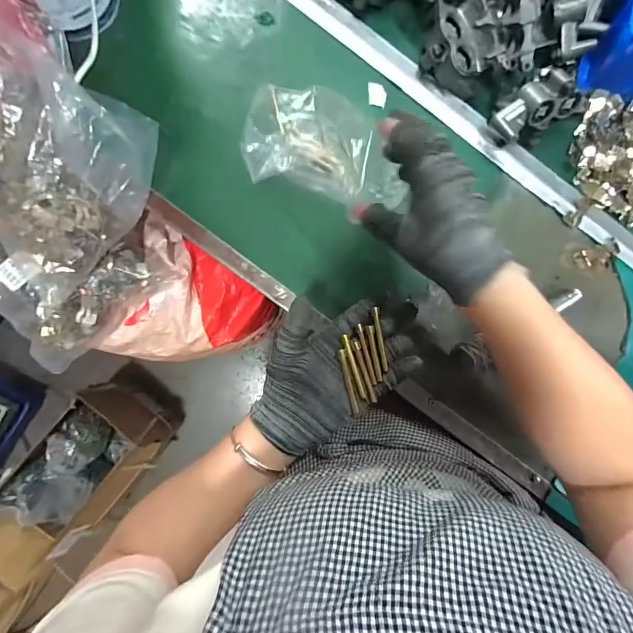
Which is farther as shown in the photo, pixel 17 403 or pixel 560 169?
pixel 17 403

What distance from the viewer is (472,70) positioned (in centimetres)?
40.4

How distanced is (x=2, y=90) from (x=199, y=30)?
203 mm

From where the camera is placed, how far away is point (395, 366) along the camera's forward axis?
1.096 ft

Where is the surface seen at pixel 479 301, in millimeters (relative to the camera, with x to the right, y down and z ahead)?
(119, -11, 258)

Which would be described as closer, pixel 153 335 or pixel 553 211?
pixel 553 211

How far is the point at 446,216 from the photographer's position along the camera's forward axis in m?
0.245

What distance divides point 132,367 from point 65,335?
749 mm

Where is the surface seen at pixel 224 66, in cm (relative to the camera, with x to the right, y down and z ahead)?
(-10.3, -28.4, 42.5)

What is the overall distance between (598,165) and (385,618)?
514 millimetres

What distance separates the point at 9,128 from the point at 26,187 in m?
0.053

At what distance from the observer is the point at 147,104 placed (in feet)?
1.354

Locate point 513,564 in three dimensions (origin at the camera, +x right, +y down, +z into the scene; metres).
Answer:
(0.110, 0.137, 0.196)

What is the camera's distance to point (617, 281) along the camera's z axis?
417 millimetres

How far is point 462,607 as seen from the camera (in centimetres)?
17.9

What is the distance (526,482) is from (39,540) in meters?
1.110

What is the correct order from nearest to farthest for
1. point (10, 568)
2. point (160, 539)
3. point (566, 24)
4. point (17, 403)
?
point (160, 539)
point (566, 24)
point (10, 568)
point (17, 403)

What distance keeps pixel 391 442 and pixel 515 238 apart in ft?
0.940

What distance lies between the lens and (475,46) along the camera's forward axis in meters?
0.394

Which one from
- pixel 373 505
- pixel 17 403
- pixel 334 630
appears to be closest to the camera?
pixel 334 630

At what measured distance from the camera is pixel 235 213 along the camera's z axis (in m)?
0.479

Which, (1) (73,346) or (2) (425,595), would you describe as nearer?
(2) (425,595)

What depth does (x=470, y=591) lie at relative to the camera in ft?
0.608
